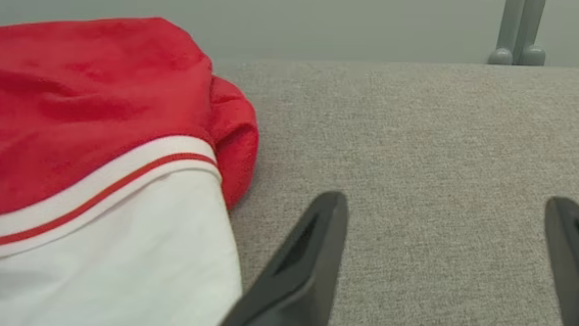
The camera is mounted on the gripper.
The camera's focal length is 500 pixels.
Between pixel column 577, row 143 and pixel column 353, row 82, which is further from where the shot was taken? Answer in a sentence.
Comparing how far pixel column 353, row 82 and pixel column 577, row 143 are from the camera, the farther is pixel column 353, row 82.
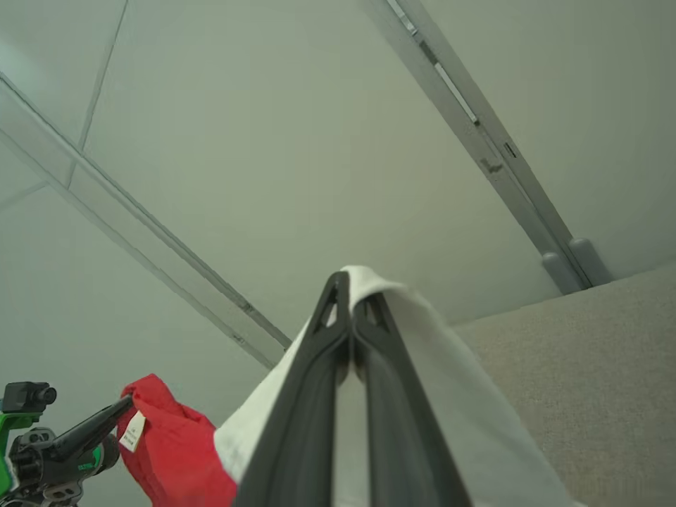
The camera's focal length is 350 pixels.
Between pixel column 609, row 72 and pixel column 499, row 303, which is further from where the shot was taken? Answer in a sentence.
Comparing how far pixel column 499, row 303 and pixel column 609, row 72 are from the camera, the farther is pixel column 499, row 303.
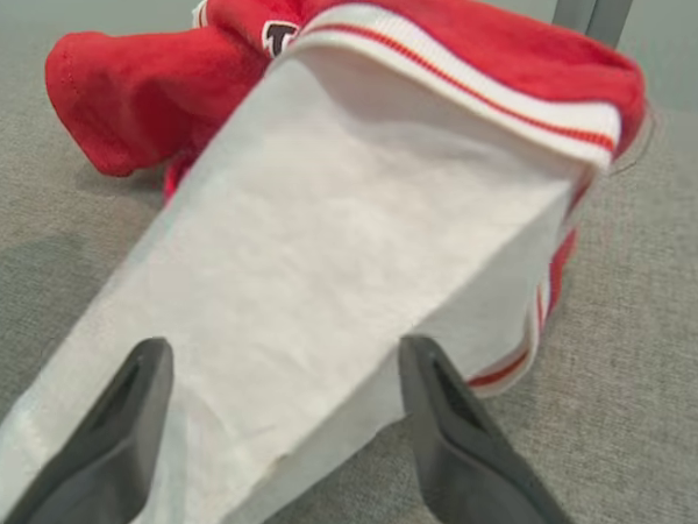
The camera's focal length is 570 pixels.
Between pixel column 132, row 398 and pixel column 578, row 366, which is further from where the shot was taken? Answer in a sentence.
Comparing how far pixel column 578, row 366 and pixel column 132, row 398 are from the camera, the farther is pixel column 578, row 366.
